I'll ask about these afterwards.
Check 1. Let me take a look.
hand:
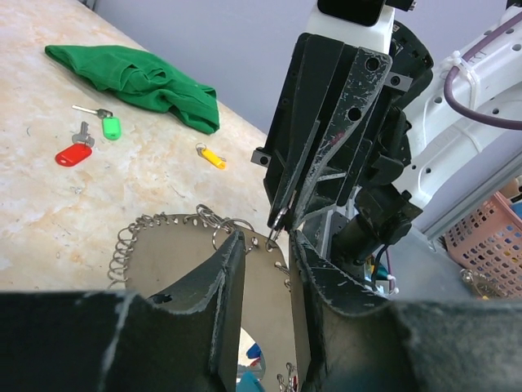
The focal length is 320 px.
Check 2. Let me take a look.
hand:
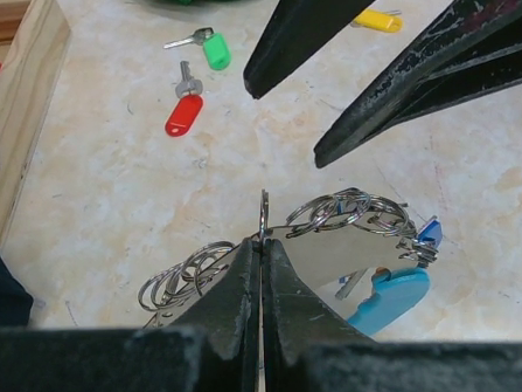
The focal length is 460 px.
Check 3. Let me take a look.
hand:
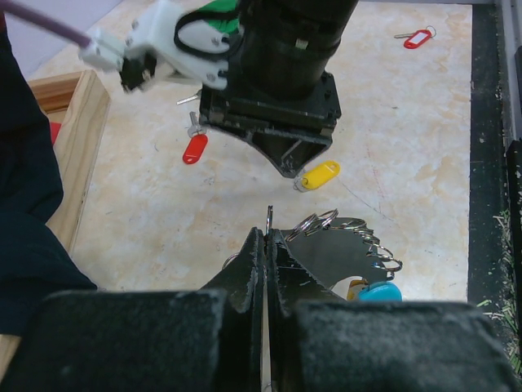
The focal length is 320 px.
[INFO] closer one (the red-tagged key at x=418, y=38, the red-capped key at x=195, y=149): The red-capped key
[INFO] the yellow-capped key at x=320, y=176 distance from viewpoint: 0.344m
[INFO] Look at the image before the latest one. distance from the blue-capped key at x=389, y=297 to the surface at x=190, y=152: 0.225m
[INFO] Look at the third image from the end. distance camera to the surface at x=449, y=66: 0.332m
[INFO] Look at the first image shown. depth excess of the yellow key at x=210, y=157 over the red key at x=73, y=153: 0.157m
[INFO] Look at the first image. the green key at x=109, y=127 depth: 0.440m
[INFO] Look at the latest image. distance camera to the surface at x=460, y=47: 0.453m
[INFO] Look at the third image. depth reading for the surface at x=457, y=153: 0.342m
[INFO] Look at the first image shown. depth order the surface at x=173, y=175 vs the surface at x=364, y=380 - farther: The surface at x=173, y=175
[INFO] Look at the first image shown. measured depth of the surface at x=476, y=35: 0.599m
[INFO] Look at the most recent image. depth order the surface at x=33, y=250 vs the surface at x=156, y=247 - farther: The surface at x=156, y=247
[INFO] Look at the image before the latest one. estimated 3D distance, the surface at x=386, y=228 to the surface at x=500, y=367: 0.129m
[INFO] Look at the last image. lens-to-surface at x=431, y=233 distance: 0.293m
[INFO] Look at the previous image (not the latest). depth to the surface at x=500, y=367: 0.032m
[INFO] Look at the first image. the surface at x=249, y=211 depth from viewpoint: 0.488m
